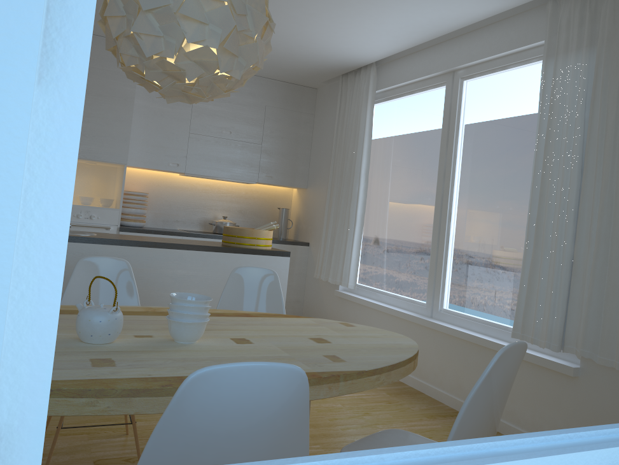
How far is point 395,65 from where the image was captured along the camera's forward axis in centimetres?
495

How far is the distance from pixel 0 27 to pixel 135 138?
217 inches

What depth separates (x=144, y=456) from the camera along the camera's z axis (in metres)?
1.12

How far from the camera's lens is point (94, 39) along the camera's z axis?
5.13 metres

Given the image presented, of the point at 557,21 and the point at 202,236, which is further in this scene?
the point at 202,236

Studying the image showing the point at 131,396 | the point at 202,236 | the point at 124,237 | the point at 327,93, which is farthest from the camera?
the point at 327,93

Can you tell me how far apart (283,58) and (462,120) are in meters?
1.93

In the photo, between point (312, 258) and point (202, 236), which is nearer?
point (202, 236)

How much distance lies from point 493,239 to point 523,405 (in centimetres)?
107

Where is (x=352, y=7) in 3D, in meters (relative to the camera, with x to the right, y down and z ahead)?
(0.30, -1.57, 3.85)

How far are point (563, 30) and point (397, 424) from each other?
8.42 ft

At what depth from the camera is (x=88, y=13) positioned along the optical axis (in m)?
0.35

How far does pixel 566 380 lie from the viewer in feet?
10.4

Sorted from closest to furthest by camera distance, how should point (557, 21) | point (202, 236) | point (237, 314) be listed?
point (237, 314) < point (557, 21) < point (202, 236)

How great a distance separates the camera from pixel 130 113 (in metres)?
5.31

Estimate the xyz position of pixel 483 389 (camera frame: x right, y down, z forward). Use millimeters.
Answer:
(476, 428, 1566)

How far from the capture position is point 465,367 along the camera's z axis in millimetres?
3902

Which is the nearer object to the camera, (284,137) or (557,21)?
(557,21)

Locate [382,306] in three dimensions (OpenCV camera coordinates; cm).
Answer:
(61, 62, 477)

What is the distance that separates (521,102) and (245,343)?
104 inches

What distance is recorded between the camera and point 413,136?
15.7 feet

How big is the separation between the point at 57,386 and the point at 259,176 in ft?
15.8

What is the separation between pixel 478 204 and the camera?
4.02 metres
